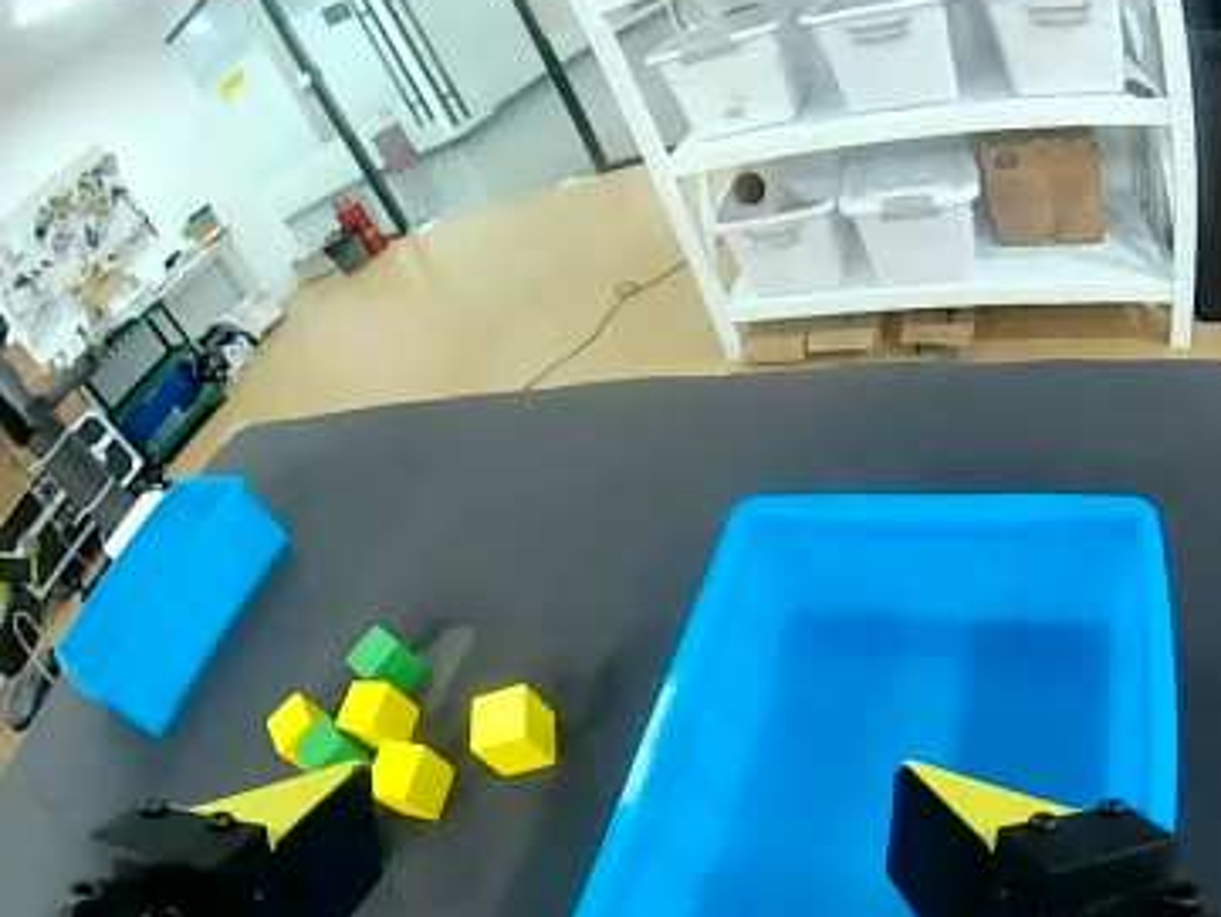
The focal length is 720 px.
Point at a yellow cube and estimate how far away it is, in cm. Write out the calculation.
Position in the image: (512, 725)
Opposite edges: (471, 729), (556, 729)
Apparent size = 556 - 471 = 85 px
Real size: about 4.0 cm
Distance = focal length * real size / apparent size = 720 * 4.0 / 85 = 33.9 cm
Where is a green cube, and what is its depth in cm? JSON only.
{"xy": [383, 658], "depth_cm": 38.5}
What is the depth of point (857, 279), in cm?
150.7
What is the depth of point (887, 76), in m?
1.107
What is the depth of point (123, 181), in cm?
307.2
